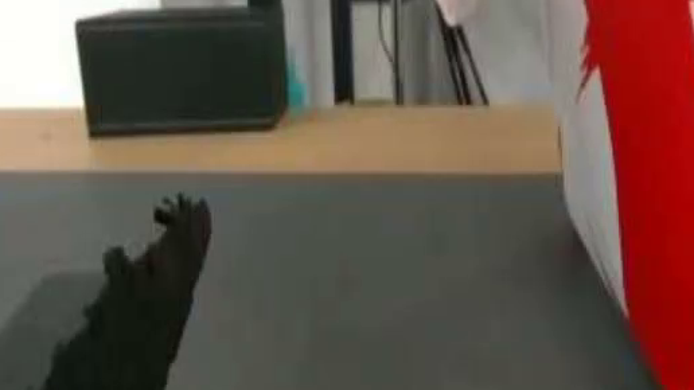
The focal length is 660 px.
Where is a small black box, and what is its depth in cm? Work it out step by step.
Location: (167, 70)
Edges: (82, 75), (285, 65)
Apparent size = sqrt((285 - 82)^2 + (75 - 65)^2) = 203 px
Actual size ≈ 21.6 cm
Depth = focal length * actual size / apparent size = 660 * 21.6 / 203 = 70.2 cm
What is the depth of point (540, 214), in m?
0.502
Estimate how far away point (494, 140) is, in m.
0.657
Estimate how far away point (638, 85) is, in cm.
23.0
